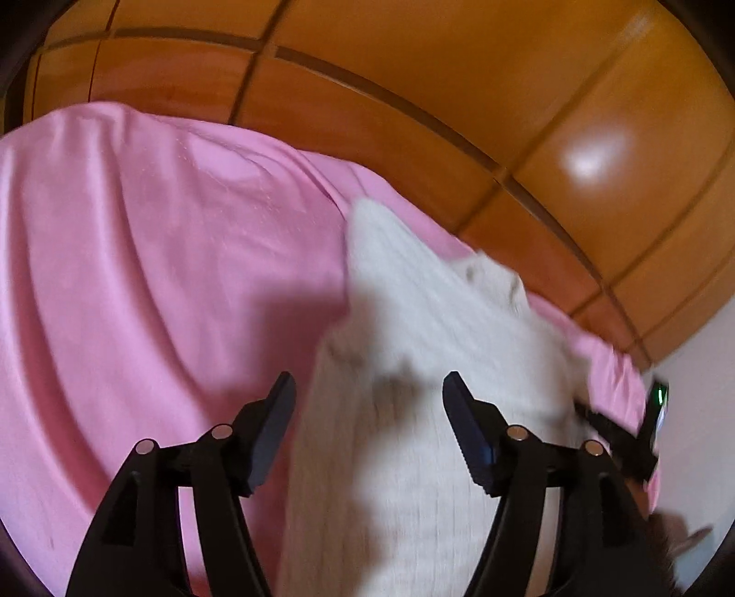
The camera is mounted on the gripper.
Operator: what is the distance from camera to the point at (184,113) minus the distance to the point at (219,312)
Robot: Roughly 12.5 cm farther from the camera.
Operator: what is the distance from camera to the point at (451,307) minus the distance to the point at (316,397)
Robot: Roughly 10.1 cm farther from the camera.
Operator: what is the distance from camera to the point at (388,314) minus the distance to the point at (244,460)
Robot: Roughly 15.8 cm farther from the camera.
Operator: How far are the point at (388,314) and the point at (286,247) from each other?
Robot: Approximately 11.6 cm.
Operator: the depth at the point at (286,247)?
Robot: Around 25.7 cm.
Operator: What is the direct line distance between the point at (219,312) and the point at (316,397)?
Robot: Around 9.8 cm.
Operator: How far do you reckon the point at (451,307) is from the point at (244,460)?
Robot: Best guess: 24.5 cm.
